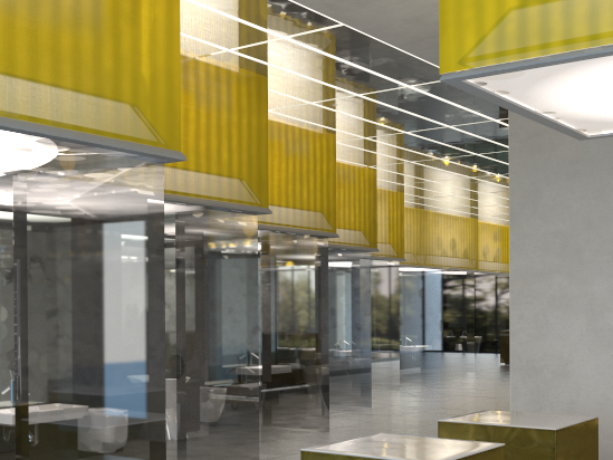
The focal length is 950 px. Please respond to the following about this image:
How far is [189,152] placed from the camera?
12.9 meters

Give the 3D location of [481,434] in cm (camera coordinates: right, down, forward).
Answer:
(189, 228, 1097)

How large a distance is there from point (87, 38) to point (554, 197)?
7.83 m

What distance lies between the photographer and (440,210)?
35.2 metres

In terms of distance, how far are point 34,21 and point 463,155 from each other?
16.4m

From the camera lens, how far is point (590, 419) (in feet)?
38.1

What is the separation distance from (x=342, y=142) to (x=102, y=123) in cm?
1257

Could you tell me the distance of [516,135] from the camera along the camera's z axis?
46.8ft

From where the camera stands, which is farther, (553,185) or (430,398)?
(430,398)

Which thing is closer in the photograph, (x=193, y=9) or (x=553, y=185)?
(x=193, y=9)

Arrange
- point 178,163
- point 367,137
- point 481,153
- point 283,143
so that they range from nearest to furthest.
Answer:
point 178,163 → point 283,143 → point 367,137 → point 481,153

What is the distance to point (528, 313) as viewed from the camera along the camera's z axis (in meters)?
14.0

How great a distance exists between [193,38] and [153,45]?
11.9 feet

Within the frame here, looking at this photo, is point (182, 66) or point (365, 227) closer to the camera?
point (182, 66)

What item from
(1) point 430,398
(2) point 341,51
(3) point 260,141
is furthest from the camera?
(1) point 430,398

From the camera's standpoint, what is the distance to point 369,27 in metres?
10.5

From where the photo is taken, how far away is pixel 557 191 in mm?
13925

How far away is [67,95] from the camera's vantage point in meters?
7.92

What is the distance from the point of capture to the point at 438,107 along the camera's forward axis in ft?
57.3

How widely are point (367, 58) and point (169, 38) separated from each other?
17.1 ft

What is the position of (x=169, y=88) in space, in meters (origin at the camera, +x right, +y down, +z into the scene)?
(-1.30, -1.34, 9.12)

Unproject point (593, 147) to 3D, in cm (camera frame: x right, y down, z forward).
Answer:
(369, -104, 1374)

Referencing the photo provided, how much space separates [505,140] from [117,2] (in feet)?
45.0
